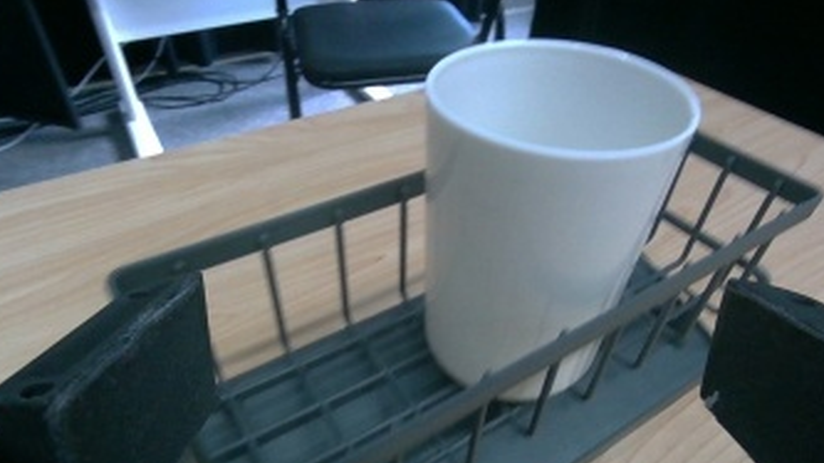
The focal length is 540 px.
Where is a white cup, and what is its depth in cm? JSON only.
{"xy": [562, 120], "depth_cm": 17.6}
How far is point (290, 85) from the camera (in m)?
0.990
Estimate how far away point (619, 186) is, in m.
0.123
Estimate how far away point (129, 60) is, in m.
1.710
